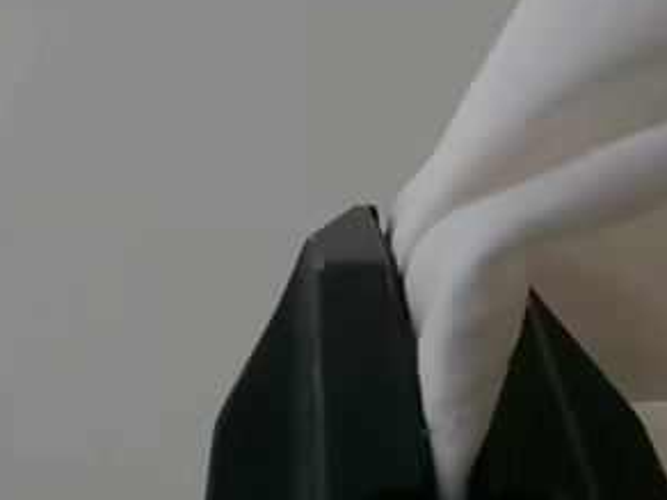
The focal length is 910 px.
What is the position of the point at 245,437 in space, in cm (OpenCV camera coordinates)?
(-0.6, 1.3, 6.6)

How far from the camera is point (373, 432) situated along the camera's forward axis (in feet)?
0.203

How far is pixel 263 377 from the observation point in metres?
0.070

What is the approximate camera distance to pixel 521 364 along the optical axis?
0.069m

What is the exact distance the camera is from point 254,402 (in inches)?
2.66

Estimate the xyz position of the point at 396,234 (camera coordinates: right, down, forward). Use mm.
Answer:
(6, -2, 89)

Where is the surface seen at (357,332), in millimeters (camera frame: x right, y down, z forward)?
(2, 6, 68)

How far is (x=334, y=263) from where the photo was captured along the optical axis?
0.075 metres

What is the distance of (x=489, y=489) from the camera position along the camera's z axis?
0.063m

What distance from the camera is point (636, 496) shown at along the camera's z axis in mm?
65

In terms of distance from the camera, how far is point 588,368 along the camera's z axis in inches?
2.76

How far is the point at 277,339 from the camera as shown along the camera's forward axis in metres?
0.073
